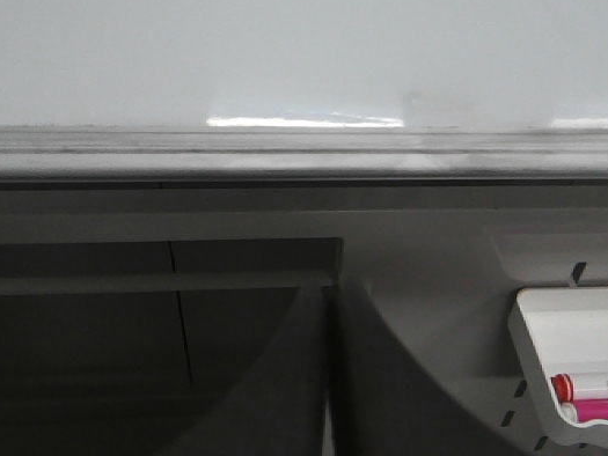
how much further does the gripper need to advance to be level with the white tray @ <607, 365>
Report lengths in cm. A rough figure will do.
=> The white tray @ <607, 365> is 18 centimeters ahead.
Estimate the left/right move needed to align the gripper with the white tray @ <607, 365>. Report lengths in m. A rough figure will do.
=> Roughly 0.16 meters to the right.
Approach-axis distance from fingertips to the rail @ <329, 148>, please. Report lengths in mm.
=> 121 millimeters forward.
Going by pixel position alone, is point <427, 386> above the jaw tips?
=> No.
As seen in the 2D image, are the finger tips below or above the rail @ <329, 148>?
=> In the 2D image, the finger tips are below the rail @ <329, 148>.
